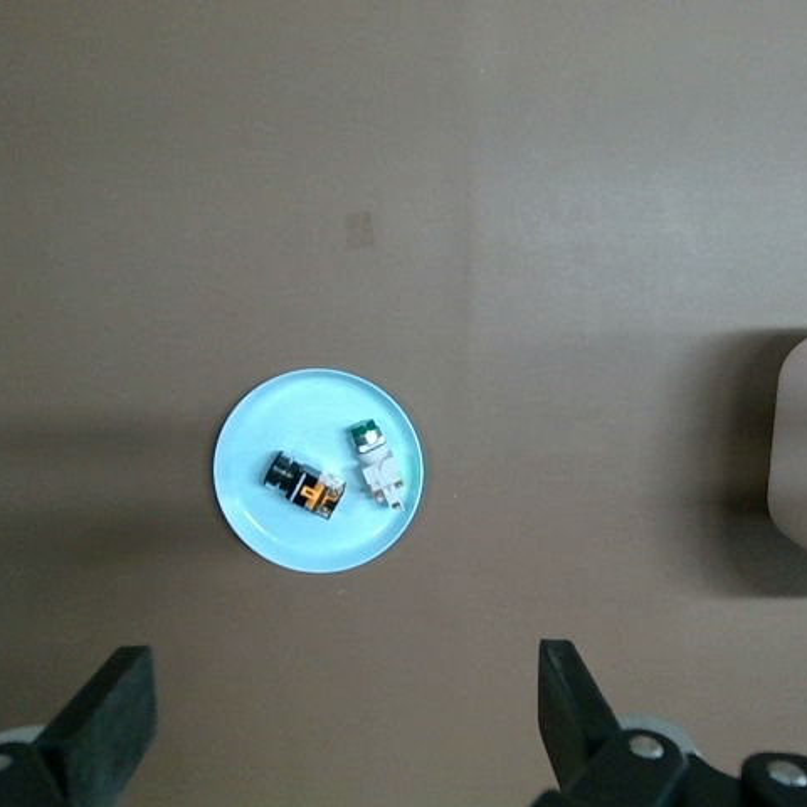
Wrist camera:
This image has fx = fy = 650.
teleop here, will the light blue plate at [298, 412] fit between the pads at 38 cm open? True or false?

True.

